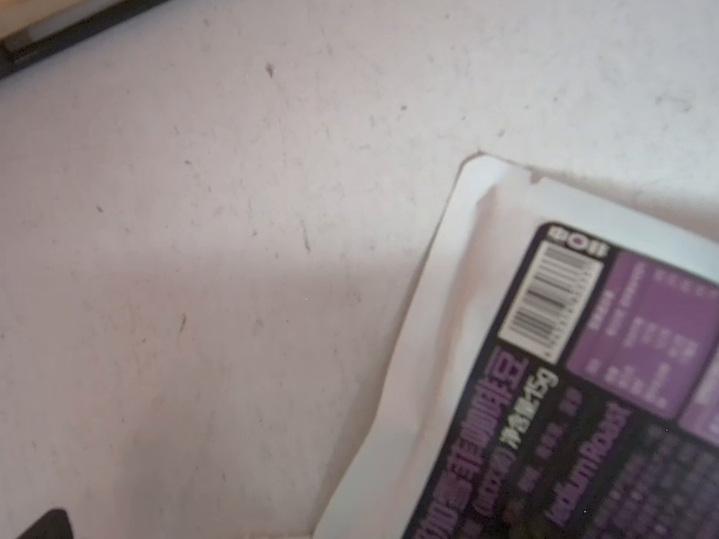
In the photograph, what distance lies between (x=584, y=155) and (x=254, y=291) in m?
0.080

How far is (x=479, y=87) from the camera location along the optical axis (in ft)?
0.360

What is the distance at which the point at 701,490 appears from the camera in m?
0.101

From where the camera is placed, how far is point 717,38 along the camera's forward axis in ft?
0.380

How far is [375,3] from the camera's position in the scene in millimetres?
106

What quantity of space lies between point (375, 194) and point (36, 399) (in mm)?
93

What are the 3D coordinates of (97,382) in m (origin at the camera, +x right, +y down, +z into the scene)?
(-0.063, 0.025, 0.099)

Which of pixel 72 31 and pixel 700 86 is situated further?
pixel 700 86

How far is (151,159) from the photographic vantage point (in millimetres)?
100

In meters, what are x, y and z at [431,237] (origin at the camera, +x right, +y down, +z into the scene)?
(0.015, -0.007, 0.108)

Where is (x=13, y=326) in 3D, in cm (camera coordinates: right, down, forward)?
(-8.3, 1.3, 9.6)

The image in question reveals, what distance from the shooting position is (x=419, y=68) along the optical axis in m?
0.108

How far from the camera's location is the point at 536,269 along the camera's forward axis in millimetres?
105

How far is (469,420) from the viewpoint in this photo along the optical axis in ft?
0.339

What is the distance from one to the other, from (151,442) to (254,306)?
0.040 metres

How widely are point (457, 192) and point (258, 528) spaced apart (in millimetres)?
88

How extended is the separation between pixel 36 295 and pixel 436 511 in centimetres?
10.4

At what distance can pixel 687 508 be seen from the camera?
0.331 ft

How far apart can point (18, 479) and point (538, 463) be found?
0.393ft
